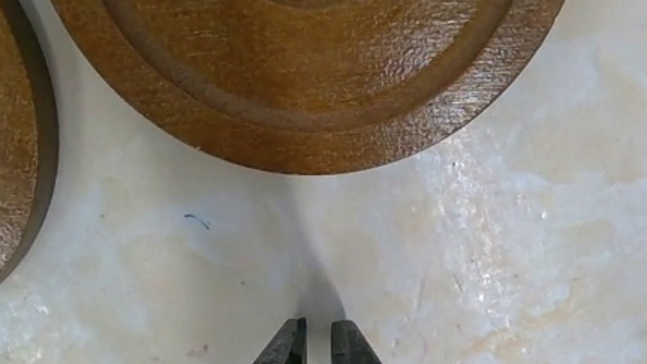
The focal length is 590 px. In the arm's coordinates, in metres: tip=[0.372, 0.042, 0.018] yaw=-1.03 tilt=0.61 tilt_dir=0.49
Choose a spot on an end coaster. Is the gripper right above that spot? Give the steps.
End coaster: at (305, 9)
Spot straight below the gripper: (318, 328)
Error right in the image ≈ -0.004 m
Error up in the image ≈ 0.075 m
Image right, in the arm's axes = (cos(yaw), sin(yaw)) = (cos(-1.03), sin(-1.03)) = (0.515, -0.857)
Image up, in the arm's axes = (-sin(yaw), cos(yaw)) = (0.857, 0.515)
Move = error right × image right + error up × image up = -0.004 × (0.515, -0.857) + 0.075 × (0.857, 0.515) = (0.062, 0.042) m
Goal = tip + move = (0.372, 0.042) + (0.062, 0.042) = (0.434, 0.084) m
Length of the move = √(0.062² + 0.042²) = 0.075 m
Lined up (within 0.02 m)? 0.075 ≥ 0.02, so no
